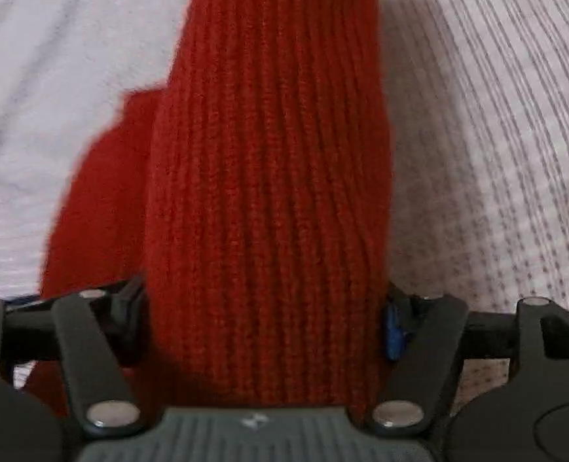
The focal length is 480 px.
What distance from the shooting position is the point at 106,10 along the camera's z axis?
36.1 centimetres

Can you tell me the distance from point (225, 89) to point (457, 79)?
0.133 metres

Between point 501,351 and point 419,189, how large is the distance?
0.425 feet

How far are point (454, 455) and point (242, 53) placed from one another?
10.8 cm

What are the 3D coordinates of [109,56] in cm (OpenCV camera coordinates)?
(-13.9, -13.5, 34.8)

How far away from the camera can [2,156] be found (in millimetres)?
408

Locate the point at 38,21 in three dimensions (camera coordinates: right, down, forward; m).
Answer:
(-0.254, -0.210, 0.421)

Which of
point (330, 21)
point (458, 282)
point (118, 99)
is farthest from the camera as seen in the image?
point (118, 99)

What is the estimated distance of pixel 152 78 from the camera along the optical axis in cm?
31.5

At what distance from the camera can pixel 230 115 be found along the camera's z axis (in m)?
0.118

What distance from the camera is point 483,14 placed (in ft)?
0.665

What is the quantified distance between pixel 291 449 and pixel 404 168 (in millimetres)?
177

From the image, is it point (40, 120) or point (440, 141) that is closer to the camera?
point (440, 141)

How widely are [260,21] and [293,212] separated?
5.5 centimetres

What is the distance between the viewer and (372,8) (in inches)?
5.70

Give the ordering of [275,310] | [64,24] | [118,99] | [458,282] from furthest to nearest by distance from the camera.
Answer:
[64,24], [118,99], [458,282], [275,310]

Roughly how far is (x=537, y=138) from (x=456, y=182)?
4.1 centimetres

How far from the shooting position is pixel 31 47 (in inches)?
16.50

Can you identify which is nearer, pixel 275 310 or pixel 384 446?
pixel 384 446

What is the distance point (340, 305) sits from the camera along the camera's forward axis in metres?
0.109

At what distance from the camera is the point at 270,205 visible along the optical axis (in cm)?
11.3

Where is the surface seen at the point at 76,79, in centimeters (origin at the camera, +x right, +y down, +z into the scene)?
(-17.5, -12.4, 36.7)

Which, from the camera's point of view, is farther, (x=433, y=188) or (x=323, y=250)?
(x=433, y=188)
